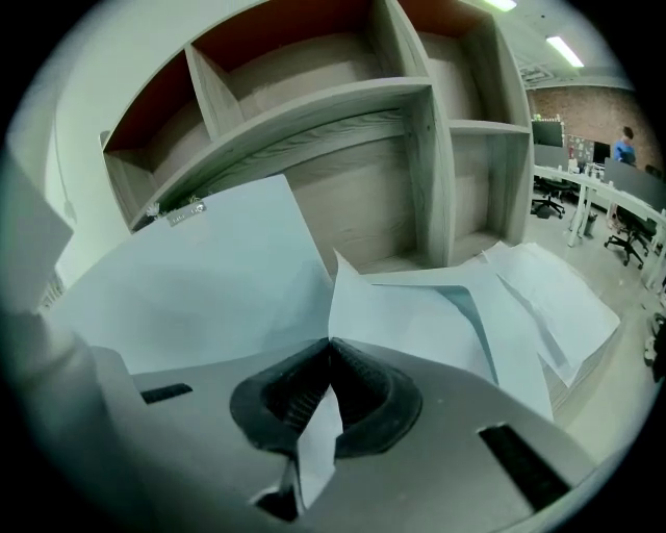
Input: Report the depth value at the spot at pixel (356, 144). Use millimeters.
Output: 263 millimeters.
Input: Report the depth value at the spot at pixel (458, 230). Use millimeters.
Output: 366 millimeters.
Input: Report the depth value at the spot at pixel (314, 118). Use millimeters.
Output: 192 millimeters.
